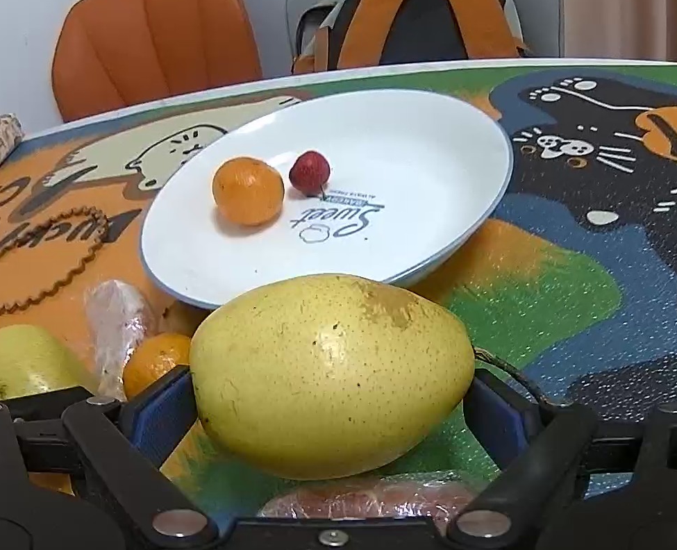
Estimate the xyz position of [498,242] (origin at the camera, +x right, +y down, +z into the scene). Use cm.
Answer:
(8.2, -1.6, 25.8)

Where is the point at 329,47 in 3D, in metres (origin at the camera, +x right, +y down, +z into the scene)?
(-0.013, -0.333, 0.709)

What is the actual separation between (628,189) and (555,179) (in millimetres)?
45

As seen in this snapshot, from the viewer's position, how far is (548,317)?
213 mm

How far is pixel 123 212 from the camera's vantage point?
38.6 centimetres

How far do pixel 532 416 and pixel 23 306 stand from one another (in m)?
0.343

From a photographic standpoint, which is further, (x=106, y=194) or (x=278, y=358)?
(x=106, y=194)

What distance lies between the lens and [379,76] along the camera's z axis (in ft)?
1.537

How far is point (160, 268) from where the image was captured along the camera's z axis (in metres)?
0.246

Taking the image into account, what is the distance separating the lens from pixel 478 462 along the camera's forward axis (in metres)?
0.173

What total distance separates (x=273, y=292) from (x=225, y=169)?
0.182 meters

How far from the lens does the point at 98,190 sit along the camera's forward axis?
0.435 meters

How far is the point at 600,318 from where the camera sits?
20.4 cm

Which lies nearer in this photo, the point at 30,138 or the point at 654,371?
the point at 654,371

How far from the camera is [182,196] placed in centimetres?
30.6

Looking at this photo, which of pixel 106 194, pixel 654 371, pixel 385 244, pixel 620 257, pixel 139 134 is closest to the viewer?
pixel 654 371

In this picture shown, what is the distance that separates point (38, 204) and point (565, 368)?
0.485 metres

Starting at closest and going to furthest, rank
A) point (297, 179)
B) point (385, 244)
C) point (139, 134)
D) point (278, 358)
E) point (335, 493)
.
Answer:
point (278, 358) < point (335, 493) < point (385, 244) < point (297, 179) < point (139, 134)

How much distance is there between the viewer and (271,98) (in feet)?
1.607

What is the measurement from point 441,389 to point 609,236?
17.0cm

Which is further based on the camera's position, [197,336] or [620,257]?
[620,257]

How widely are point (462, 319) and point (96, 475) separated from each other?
0.183m

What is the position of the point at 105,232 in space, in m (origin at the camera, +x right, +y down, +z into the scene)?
(-0.177, -0.031, 0.365)
